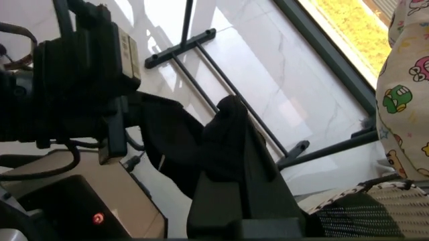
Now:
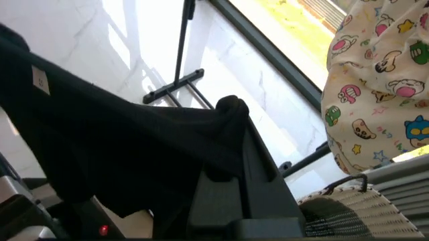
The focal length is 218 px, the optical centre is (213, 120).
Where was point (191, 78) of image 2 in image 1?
[200, 40]
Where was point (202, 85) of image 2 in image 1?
[212, 48]
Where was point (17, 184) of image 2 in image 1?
out of view
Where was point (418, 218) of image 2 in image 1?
out of view
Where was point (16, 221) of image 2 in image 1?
out of view
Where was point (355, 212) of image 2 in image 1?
[383, 205]
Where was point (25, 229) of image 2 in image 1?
out of view
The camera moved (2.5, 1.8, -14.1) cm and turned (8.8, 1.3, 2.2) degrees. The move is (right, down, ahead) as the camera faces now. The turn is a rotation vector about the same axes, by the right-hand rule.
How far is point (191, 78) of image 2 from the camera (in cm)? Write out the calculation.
In image 1: (200, 40)
Lens distortion: small
Without the rotation = (200, 40) rotated by (-8.8, -1.3, -2.2) degrees = (193, 77)
Shift in x = 193 - 191 = 2 px, too small to triangulate
Estimated depth ≈ 119.4 cm
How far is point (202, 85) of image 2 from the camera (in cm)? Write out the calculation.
In image 1: (212, 48)
Lens distortion: small
Without the rotation = (212, 48) rotated by (-8.8, -1.3, -2.2) degrees = (205, 84)
Shift in x = 205 - 202 = 3 px, too small to triangulate
Estimated depth ≈ 120.6 cm
